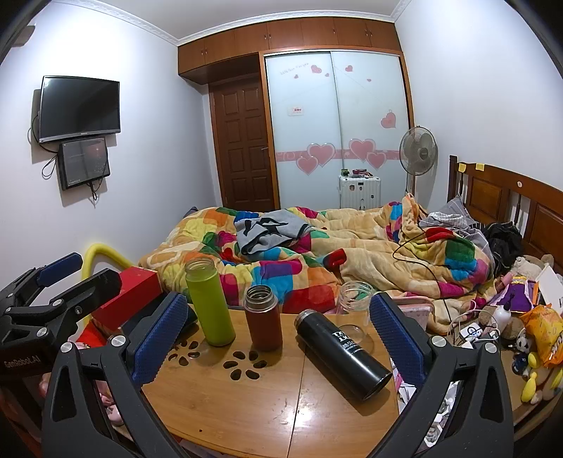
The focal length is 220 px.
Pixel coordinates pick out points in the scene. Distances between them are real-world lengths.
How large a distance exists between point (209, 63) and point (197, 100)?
0.704 meters

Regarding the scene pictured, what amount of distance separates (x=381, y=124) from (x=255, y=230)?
1.864 meters

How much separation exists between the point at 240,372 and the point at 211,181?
2.987 metres

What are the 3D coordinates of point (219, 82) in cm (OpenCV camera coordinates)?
(-80.7, -214.5, 246.5)

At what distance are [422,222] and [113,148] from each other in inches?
78.80

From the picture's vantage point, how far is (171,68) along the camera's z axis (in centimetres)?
173.8

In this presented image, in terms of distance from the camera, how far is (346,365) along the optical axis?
10.71 inches

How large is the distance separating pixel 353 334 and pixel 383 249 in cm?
53.9

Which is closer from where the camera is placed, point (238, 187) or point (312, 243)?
point (312, 243)

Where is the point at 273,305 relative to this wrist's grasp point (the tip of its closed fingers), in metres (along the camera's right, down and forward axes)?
(-0.007, 0.084, 0.221)

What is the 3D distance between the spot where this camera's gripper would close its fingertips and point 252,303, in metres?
0.230

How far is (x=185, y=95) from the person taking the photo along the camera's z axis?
83.92 inches

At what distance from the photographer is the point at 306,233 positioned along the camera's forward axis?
0.957m

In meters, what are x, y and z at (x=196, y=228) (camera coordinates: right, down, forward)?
(-0.449, -0.030, 1.164)

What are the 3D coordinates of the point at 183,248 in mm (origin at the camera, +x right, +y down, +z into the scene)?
(-388, 62, 851)

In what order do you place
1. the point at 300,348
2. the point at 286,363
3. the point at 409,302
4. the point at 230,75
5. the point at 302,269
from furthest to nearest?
1. the point at 230,75
2. the point at 302,269
3. the point at 409,302
4. the point at 300,348
5. the point at 286,363

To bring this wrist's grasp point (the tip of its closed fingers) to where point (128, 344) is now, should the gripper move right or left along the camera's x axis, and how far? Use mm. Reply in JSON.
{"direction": "left", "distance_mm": 63}

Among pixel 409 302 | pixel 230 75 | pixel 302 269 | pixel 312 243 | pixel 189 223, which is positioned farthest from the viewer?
pixel 230 75

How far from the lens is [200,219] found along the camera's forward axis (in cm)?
121.6

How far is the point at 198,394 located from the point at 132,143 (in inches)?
73.77

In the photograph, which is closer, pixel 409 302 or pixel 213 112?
pixel 409 302

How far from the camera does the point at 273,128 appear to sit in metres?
2.116

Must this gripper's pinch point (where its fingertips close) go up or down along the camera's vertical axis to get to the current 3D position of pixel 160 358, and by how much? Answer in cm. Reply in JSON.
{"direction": "down", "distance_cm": 2.1}

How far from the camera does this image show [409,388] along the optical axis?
0.261m

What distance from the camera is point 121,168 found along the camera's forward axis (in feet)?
4.397

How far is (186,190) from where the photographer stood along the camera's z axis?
2.350 metres

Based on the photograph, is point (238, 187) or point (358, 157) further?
point (238, 187)
